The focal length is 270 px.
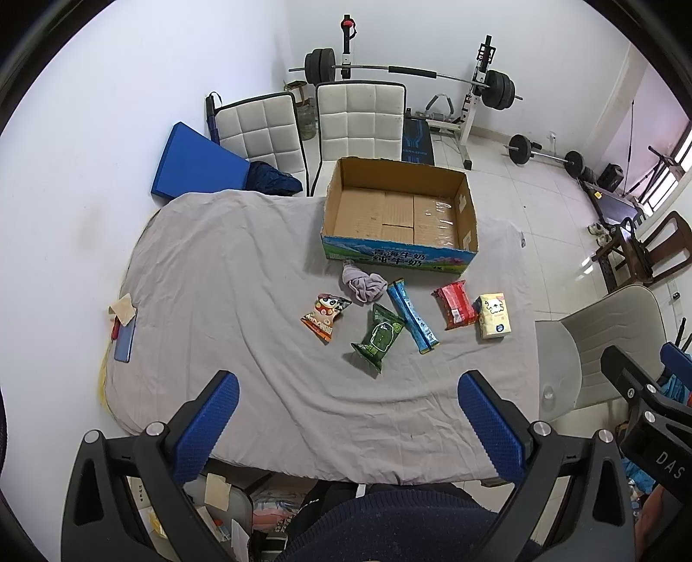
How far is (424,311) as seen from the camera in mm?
515

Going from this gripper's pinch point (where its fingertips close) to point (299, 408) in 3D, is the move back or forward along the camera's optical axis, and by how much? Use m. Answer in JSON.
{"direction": "forward", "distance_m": 0.302}

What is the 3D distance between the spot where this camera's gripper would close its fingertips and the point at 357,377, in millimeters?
350

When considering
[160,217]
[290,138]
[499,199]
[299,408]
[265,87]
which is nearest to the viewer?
[299,408]

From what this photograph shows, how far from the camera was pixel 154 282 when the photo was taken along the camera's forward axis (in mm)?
539

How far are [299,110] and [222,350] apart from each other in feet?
5.972

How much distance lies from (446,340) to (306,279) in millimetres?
307

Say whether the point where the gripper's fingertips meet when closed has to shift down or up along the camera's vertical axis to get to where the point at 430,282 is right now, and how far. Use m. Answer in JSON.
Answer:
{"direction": "up", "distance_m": 0.056}

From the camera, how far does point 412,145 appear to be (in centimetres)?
148.0

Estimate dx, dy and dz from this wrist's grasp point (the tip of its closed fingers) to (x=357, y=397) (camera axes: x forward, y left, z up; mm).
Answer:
(313, -14, -151)

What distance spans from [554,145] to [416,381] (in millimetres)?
2635

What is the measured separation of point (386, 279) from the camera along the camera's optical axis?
0.545 m

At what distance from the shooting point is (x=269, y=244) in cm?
58.4

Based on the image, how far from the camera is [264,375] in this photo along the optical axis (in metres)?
0.459

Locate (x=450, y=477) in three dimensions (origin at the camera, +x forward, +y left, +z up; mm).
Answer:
(372, -183, -336)

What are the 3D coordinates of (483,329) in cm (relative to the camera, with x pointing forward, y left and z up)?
(47.8, -26.6, -7.3)

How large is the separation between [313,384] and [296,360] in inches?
2.15

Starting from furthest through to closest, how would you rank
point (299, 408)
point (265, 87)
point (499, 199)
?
point (499, 199), point (265, 87), point (299, 408)

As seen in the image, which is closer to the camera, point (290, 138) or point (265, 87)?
point (290, 138)

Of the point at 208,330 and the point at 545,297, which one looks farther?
the point at 545,297

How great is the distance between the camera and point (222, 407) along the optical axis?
0.329 ft

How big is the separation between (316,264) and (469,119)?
71.01 inches

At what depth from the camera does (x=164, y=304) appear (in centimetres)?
51.6

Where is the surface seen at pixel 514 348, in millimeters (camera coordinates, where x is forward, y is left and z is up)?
(473, -347, -118)

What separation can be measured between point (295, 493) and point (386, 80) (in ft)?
8.041

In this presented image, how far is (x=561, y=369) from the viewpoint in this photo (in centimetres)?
67.9
